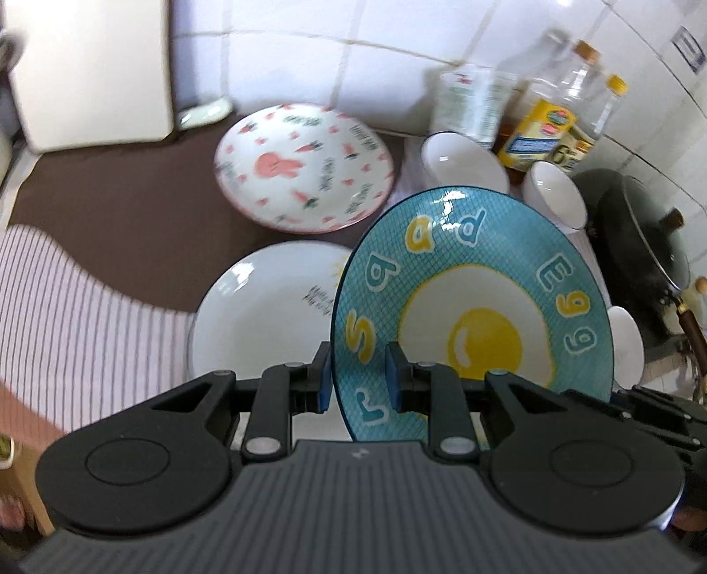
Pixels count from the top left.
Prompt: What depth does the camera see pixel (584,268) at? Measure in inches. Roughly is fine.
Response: about 8 in

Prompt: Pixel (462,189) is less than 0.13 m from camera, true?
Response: no

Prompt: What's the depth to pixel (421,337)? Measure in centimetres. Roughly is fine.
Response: about 18 cm

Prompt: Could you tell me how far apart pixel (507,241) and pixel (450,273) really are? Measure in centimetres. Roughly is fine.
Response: about 5 cm

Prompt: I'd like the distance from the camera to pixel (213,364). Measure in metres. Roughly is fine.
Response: about 0.25 m

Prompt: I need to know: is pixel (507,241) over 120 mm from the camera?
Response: yes

